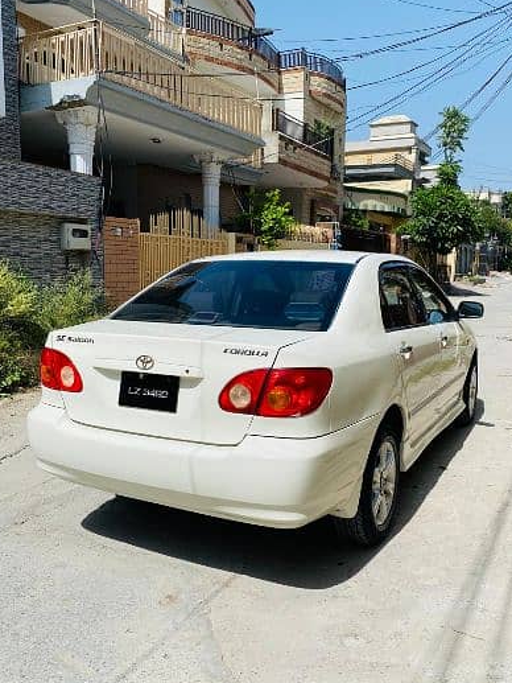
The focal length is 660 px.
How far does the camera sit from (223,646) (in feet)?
8.80

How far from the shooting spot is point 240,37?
2146 cm

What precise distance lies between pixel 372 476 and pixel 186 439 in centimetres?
105

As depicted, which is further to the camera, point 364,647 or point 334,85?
point 334,85

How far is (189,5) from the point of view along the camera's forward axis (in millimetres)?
20032

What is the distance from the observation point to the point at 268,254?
435 cm

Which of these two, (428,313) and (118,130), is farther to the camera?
(118,130)

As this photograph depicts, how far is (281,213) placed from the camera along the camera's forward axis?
18001 millimetres

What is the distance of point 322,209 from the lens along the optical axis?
26640 millimetres

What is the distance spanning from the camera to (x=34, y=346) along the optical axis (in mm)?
7969

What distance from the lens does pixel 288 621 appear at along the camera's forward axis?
286 cm

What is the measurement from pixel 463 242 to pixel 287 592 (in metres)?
30.1

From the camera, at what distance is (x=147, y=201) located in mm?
18601

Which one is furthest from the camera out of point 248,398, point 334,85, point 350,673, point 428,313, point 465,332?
point 334,85

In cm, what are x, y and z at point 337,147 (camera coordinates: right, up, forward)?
(339, 811, 2779)

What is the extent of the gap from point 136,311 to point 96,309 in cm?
664

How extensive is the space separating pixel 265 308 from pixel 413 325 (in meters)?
1.19

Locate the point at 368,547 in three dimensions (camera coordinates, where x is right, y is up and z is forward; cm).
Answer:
(62, -113, 357)

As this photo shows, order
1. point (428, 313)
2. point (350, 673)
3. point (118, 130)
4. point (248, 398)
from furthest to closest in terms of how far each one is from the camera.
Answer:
point (118, 130), point (428, 313), point (248, 398), point (350, 673)

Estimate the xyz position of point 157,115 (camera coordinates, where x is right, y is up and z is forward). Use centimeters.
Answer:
(-202, 462, 1363)

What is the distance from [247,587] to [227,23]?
825 inches

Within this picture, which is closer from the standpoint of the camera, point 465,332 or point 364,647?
point 364,647

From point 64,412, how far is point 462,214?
29083mm
